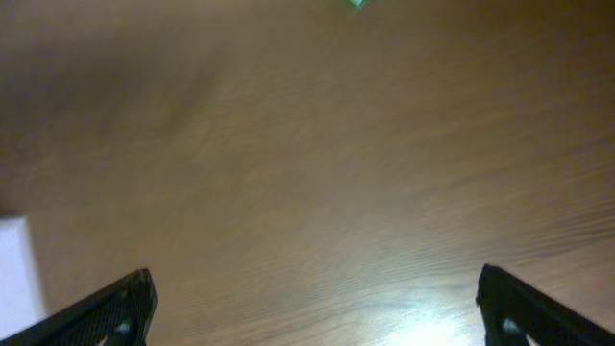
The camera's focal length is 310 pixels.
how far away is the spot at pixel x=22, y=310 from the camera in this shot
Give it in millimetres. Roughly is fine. 211 millimeters
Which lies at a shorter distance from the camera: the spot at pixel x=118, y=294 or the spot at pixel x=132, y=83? the spot at pixel x=118, y=294
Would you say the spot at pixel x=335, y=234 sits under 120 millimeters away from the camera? no
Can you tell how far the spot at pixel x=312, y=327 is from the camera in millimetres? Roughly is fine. 246 millimeters
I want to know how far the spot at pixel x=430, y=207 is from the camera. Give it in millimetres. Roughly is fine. 270 millimeters
